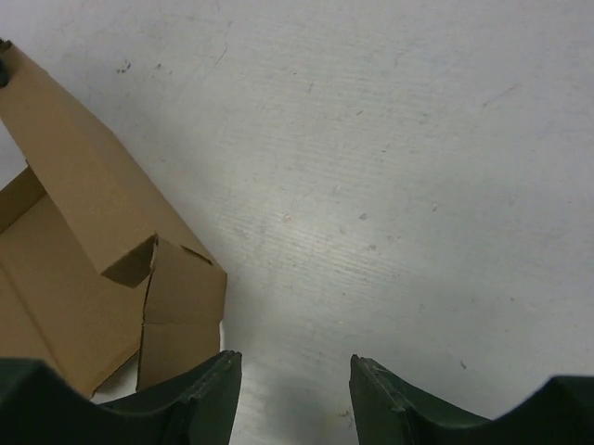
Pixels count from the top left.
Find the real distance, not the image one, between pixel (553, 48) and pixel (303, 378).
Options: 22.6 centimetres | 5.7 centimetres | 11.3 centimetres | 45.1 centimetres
22.6 centimetres
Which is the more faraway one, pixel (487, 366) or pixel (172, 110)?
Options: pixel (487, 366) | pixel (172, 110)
pixel (172, 110)
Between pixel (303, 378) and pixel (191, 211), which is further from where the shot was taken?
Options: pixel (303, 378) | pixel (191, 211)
pixel (191, 211)
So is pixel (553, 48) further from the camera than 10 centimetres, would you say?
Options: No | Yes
Yes
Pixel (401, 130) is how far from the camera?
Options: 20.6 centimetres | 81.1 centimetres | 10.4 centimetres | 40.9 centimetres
20.6 centimetres
